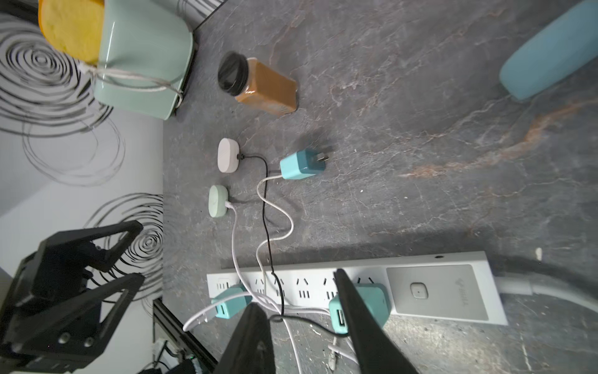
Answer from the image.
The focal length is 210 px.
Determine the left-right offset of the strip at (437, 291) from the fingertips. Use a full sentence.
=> The side offset from the fingertips to the strip at (437, 291) works out to 0.119 meters to the right.
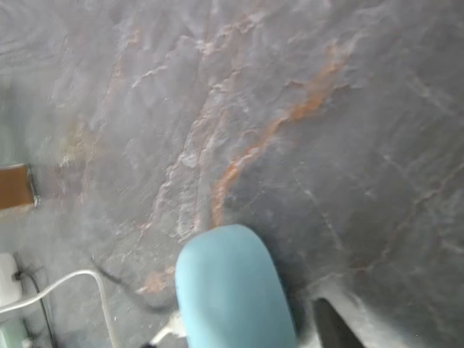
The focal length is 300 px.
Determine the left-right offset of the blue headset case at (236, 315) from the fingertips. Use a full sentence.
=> The side offset from the fingertips to the blue headset case works out to 0.006 meters to the left.
